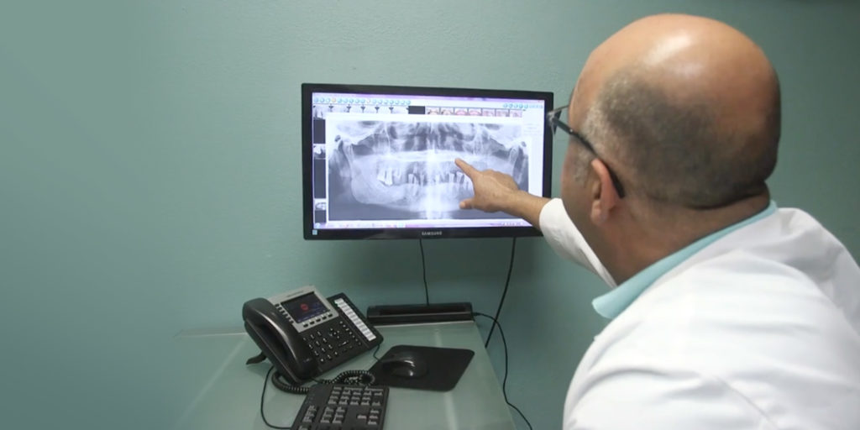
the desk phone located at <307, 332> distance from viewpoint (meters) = 0.922
